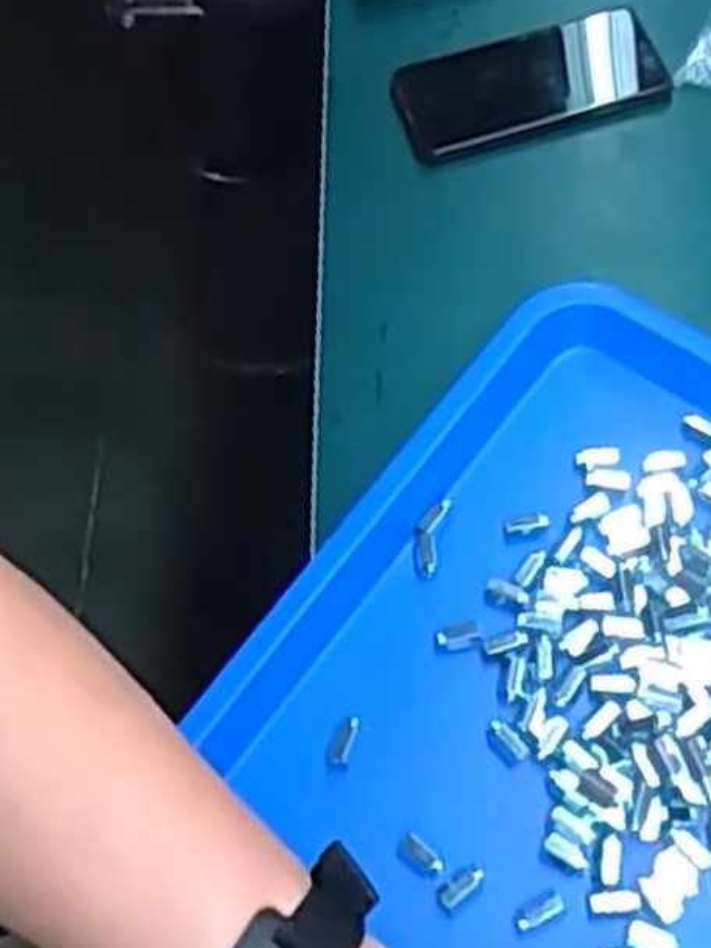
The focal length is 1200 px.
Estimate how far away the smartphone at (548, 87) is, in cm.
76.9
